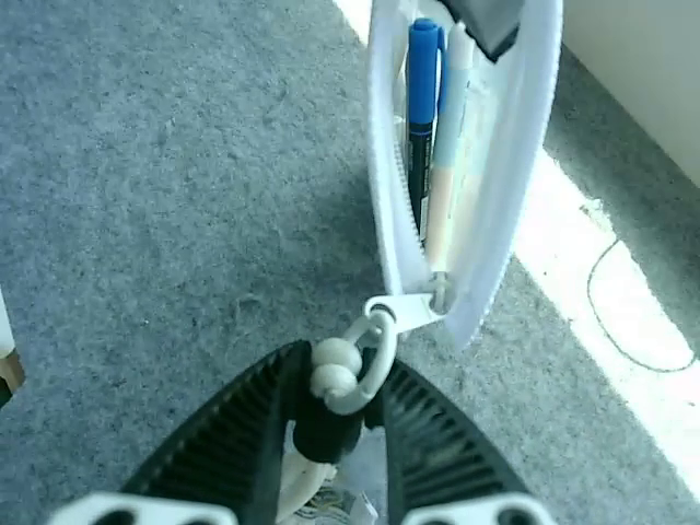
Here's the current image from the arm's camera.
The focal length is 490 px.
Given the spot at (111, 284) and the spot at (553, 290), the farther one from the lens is the spot at (553, 290).
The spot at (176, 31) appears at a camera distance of 357 mm.
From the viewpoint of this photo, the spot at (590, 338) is 332 mm away.
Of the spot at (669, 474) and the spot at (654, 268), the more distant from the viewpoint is the spot at (654, 268).
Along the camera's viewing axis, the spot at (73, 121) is 302 mm out.
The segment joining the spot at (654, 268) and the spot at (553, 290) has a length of 98 mm.
